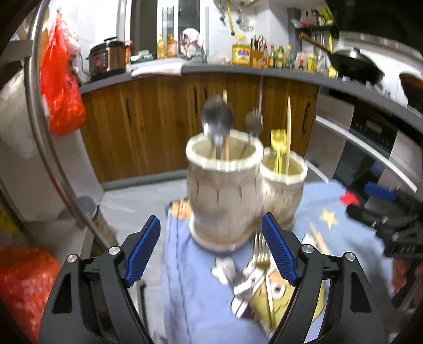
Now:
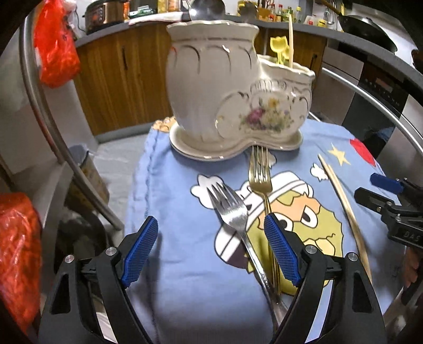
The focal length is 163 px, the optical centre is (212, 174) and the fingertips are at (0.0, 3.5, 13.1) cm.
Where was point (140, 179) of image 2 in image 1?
[172, 265]
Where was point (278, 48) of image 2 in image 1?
[277, 143]
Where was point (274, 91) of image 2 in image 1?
[272, 200]
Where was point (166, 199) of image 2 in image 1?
[194, 279]
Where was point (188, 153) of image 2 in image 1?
[206, 244]
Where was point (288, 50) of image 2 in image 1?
[286, 142]
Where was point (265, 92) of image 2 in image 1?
[265, 202]
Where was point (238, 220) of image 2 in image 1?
[246, 292]
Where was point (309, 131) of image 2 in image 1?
[303, 202]
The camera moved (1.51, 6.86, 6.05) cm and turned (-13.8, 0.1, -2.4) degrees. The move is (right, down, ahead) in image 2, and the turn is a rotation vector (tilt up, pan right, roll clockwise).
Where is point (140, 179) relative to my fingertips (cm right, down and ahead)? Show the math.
Same point in image 1: (172, 265)
Lens distortion: too large to triangulate
Depth by eye ≈ 16.3 cm
Right of the camera ≈ -7.7 cm
Down from the camera ≈ 0.5 cm
From the fingertips = (right, down, depth) − fingertips = (-7.7, 0.5, 16.3) − (0.0, 3.5, 13.1) = (-7.7, -3.0, 3.2) cm
Would the fingertips close on that exact spot? no
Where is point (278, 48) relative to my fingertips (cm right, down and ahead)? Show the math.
Same point in image 1: (277, 143)
Lens distortion: too large to triangulate
Depth by eye ≈ 15.2 cm
Right of the camera ≈ 8.6 cm
Down from the camera ≈ -16.4 cm
From the fingertips = (right, down, depth) − fingertips = (8.6, -16.4, 15.2) − (0.0, 3.5, 13.1) = (8.6, -19.9, 2.1) cm
Would the fingertips close on that exact spot? no
